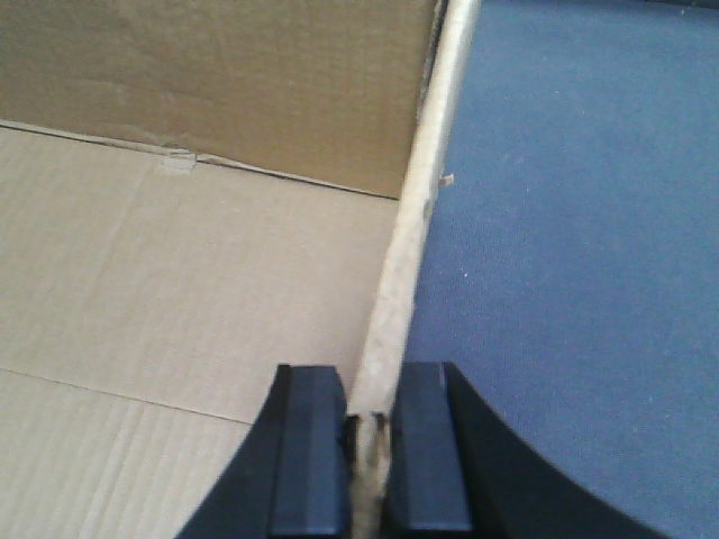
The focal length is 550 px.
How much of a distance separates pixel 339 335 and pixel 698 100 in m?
0.597

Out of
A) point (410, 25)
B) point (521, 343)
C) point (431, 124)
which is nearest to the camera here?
point (431, 124)

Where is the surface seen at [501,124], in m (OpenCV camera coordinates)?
(0.161, -0.143, 0.627)

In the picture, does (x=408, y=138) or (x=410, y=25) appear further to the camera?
(x=408, y=138)

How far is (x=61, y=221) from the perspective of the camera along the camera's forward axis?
0.324 metres

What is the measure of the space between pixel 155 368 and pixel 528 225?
378 millimetres

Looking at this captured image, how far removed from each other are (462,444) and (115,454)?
23.3 cm

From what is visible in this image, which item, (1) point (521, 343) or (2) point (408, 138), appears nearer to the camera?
(2) point (408, 138)

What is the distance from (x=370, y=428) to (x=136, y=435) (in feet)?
0.691

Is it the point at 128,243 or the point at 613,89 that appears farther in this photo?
the point at 613,89

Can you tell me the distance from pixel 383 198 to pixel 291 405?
0.893 ft

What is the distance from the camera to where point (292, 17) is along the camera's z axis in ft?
0.781

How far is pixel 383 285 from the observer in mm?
113

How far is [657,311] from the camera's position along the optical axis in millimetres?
486

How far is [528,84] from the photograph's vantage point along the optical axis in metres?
0.679

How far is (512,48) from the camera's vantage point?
2.355 ft

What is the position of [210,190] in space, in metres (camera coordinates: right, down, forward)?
(-0.089, -0.037, 0.336)

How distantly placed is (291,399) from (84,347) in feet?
0.762

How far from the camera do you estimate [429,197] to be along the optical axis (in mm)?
126

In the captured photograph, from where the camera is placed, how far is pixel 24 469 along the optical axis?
262mm

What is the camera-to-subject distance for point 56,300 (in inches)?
11.89

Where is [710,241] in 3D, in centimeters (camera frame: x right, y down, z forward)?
(33.2, -0.8, 52.9)

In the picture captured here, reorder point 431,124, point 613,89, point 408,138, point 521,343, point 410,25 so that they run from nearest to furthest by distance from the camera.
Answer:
point 431,124 → point 410,25 → point 408,138 → point 521,343 → point 613,89
